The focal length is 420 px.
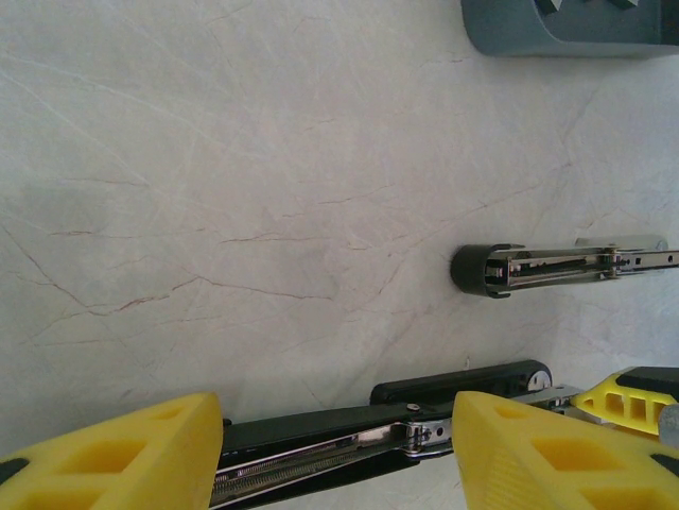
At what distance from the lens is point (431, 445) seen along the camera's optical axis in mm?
188

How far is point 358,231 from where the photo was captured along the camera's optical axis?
0.191 metres

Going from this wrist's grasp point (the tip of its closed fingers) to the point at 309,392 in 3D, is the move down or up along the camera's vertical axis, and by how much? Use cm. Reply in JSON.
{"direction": "down", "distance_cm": 2.5}

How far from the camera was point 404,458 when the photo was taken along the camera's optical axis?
183 mm

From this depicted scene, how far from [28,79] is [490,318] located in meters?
0.242

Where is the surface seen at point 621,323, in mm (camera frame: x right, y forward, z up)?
(245, 351, -57)

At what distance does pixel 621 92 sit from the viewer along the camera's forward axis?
32.3 centimetres

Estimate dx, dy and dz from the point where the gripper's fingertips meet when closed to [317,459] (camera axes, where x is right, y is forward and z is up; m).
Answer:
(-0.007, 0.063, -0.041)

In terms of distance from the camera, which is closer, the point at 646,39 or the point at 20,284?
the point at 20,284

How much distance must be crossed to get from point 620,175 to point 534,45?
0.189m

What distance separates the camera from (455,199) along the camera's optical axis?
226 millimetres

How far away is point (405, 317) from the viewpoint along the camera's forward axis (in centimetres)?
21.1

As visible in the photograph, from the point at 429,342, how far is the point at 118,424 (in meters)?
0.174

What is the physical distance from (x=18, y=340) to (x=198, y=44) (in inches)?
4.48

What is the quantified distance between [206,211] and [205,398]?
8.5 cm

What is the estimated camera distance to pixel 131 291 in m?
0.141

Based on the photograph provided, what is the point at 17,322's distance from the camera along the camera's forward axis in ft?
0.407

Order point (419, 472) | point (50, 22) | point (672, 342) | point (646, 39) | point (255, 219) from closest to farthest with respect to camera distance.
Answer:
point (50, 22) → point (255, 219) → point (419, 472) → point (646, 39) → point (672, 342)

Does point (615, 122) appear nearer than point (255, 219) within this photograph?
No

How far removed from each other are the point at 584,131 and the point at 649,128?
112 mm

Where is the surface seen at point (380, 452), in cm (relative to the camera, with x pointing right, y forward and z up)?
(2.0, 17.3, -8.2)

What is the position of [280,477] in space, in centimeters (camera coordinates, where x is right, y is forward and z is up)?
(-1.9, 14.6, -7.8)

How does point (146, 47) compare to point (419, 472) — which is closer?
point (146, 47)

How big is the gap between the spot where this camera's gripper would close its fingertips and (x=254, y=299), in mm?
82

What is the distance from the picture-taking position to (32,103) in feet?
0.401

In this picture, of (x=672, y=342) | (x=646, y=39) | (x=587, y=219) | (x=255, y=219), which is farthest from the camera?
(x=672, y=342)

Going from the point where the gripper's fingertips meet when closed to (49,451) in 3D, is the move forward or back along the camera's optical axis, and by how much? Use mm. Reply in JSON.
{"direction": "back", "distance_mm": 27}
